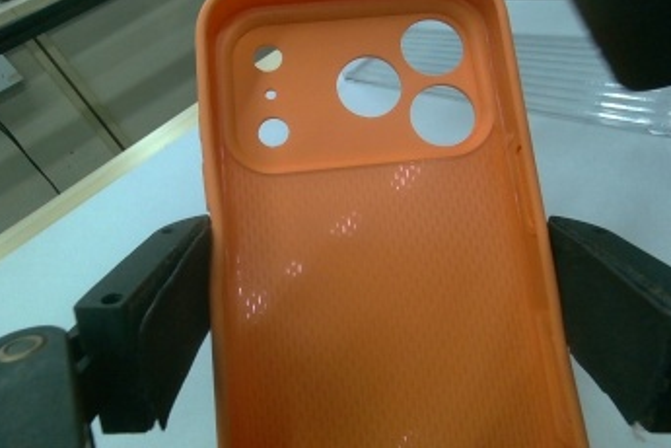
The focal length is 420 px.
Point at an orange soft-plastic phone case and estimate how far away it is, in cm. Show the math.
Location: (389, 341)
Endpoints: (214, 224), (540, 205)
Apparent size = √((540 − 214)² + (224 − 205)²) = 327 px
True size ≈ 6.7 cm
Depth = focal length × true size ÷ apparent size = 420 × 6.7 ÷ 327 = 8.6 cm
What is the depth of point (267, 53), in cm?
10.0
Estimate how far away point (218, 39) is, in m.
0.095
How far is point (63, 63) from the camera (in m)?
1.234
